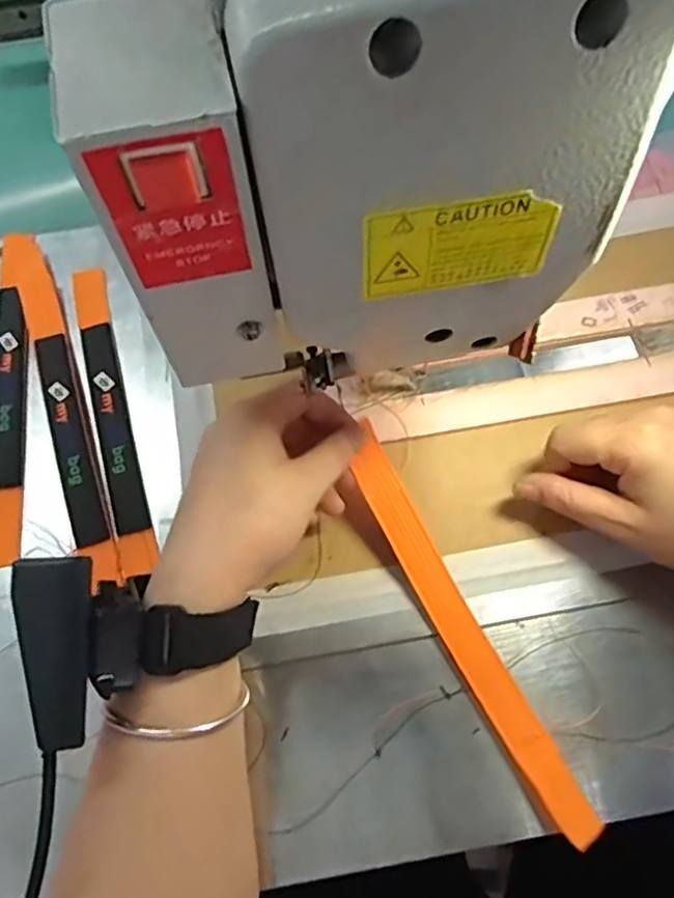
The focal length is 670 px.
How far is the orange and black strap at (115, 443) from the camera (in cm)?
39.5
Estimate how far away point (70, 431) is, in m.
0.396
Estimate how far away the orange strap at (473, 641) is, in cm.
33.2
